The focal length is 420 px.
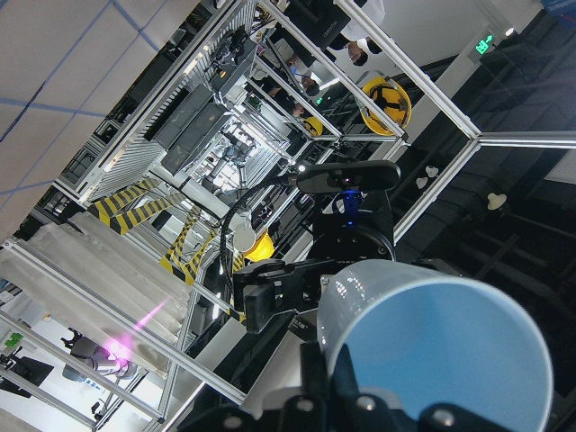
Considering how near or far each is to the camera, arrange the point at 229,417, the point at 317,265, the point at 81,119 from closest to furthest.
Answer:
the point at 229,417 → the point at 317,265 → the point at 81,119

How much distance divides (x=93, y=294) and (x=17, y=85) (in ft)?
3.259

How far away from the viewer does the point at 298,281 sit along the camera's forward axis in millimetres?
288

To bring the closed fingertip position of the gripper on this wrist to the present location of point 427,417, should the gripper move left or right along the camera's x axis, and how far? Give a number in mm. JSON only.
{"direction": "right", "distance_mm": 22}

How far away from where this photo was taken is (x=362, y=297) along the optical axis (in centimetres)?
14.6

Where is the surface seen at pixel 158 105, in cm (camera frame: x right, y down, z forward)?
(-54.8, -46.6, 173.7)

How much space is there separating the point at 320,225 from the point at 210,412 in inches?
9.88

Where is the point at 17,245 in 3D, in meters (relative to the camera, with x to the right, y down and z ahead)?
(-0.906, 0.092, 1.383)

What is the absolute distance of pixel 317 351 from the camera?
0.149 meters

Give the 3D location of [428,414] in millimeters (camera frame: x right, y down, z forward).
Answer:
(35, 50, 106)

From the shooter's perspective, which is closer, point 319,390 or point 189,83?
point 319,390

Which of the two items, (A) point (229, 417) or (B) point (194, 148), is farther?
(B) point (194, 148)

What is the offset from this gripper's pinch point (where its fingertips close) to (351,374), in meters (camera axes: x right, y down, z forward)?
(0.007, -0.008, -0.029)

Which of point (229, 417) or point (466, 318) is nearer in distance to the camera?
point (229, 417)

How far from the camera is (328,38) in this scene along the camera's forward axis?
226.4 centimetres

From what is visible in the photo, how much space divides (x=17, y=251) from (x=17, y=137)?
2.439 ft

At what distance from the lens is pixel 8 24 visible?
0.541 metres

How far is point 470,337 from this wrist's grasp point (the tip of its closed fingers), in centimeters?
6.5

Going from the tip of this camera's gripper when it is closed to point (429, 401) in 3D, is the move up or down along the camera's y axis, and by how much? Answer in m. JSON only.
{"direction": "down", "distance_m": 0.024}

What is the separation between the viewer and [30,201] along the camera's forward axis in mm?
1166

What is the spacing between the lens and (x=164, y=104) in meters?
1.851

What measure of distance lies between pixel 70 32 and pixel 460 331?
2.507 ft

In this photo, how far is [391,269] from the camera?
6.38 inches

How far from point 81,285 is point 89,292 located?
35mm

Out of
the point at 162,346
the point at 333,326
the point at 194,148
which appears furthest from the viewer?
the point at 194,148

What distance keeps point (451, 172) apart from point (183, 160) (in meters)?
1.351

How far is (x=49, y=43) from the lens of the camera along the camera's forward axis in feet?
2.163
